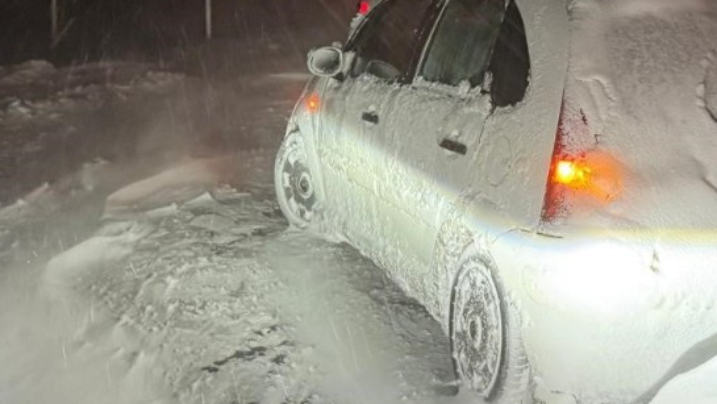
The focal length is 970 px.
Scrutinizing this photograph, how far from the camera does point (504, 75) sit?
3907 millimetres

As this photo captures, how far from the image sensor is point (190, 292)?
5.33 m

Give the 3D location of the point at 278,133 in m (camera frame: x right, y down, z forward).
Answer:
(-0.76, -0.68, 9.64)

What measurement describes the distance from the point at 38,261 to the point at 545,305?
3.59 meters

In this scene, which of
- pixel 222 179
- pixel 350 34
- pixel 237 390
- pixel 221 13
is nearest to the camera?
pixel 237 390

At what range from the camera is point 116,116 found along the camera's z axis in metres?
10.8

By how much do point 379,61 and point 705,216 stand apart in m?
2.47

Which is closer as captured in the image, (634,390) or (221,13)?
(634,390)

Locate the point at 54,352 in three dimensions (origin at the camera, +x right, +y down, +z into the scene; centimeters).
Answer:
(-135, 66, 470)

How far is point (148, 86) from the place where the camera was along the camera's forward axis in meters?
12.8

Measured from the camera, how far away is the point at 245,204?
704 cm

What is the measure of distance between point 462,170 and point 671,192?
97 centimetres

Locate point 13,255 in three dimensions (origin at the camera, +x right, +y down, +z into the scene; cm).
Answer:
(-202, 30, 617)

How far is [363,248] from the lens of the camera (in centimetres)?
524

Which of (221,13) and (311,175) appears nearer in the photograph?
(311,175)

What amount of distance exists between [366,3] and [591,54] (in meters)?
2.76

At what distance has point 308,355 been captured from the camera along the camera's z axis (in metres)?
4.53

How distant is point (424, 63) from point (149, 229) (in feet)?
8.33

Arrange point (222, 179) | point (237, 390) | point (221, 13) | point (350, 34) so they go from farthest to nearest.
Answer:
point (221, 13) → point (222, 179) → point (350, 34) → point (237, 390)

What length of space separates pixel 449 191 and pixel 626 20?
3.42 feet

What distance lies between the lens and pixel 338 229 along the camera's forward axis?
5610 millimetres

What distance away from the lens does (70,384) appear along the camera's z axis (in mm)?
4356

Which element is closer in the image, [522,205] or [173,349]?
[522,205]
